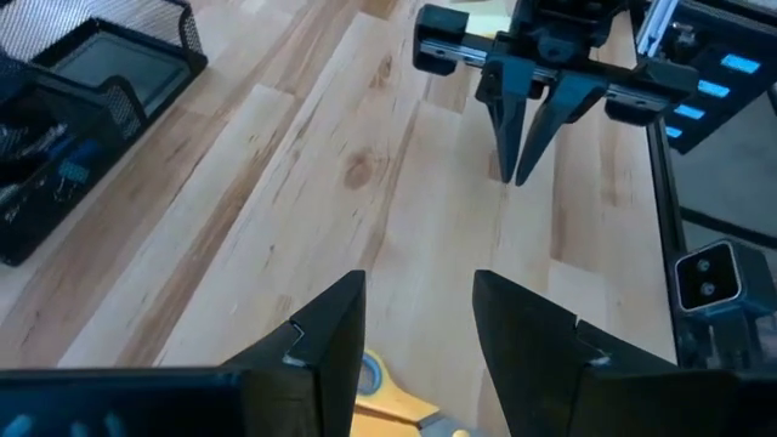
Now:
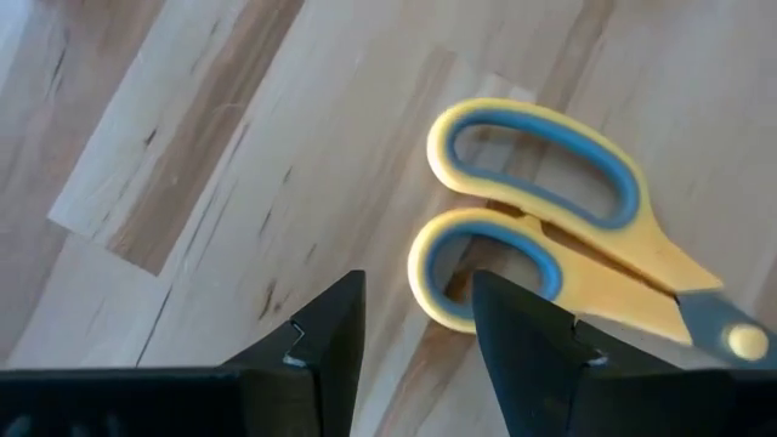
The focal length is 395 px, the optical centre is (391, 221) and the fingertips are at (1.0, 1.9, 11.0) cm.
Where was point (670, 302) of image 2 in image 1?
[413, 429]
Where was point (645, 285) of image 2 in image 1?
[398, 421]
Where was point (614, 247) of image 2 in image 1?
[373, 403]
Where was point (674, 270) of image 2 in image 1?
[410, 408]
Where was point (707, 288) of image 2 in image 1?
[431, 413]
